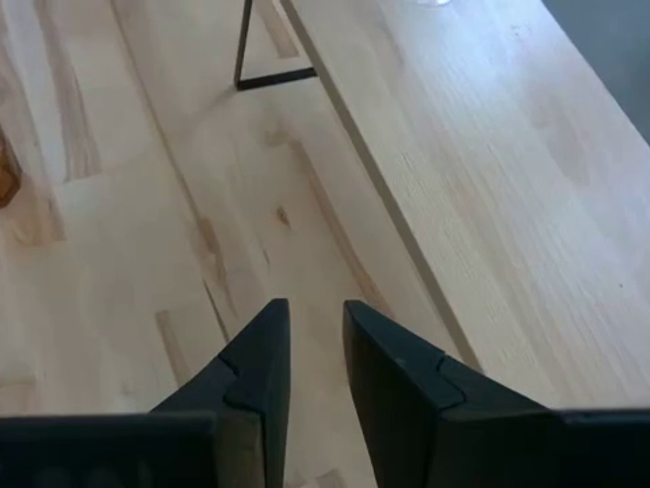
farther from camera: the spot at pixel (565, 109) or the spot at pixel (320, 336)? the spot at pixel (320, 336)
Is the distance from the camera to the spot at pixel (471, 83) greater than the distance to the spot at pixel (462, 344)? yes
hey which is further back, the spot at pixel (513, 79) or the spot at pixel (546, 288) the spot at pixel (513, 79)
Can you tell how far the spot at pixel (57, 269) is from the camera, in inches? 12.5 inches
